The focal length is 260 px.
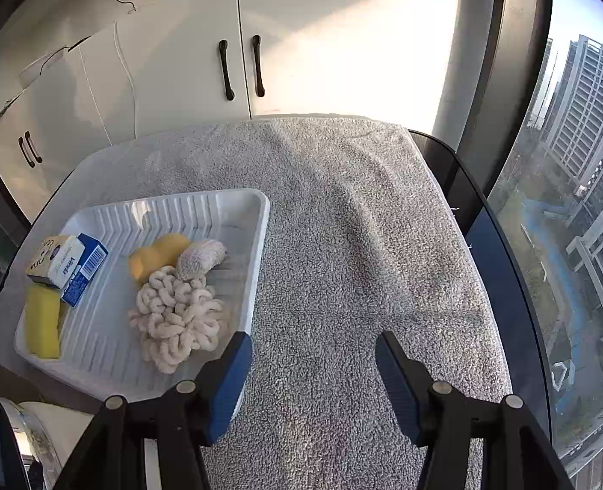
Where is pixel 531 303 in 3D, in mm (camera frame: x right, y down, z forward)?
(228, 51, 181)

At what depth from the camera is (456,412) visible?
0.055 m

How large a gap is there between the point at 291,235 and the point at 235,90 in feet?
1.249

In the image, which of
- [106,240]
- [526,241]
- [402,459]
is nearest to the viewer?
[402,459]

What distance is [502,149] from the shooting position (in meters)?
0.403

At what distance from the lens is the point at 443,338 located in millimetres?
165

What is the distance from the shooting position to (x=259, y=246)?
0.189 m

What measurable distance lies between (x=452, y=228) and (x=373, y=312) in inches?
5.29

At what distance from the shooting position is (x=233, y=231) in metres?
0.239

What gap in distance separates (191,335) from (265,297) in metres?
0.067

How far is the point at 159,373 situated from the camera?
0.507ft

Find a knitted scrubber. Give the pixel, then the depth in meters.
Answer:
[201,260], 0.174 meters

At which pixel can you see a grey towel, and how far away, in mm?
(355, 247), 222 mm

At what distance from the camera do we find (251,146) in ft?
1.143

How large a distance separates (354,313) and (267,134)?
301mm

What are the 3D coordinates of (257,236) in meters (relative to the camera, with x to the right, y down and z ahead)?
(-0.033, -0.006, 0.194)

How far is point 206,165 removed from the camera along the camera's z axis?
325 mm

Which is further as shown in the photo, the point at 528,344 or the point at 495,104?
the point at 495,104

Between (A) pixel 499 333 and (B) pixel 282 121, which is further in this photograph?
(B) pixel 282 121

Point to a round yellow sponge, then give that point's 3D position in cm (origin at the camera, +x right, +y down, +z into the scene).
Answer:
[158, 251], at (-11.1, 0.3, 18.3)

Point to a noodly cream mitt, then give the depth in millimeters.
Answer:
(179, 315), 152 millimeters
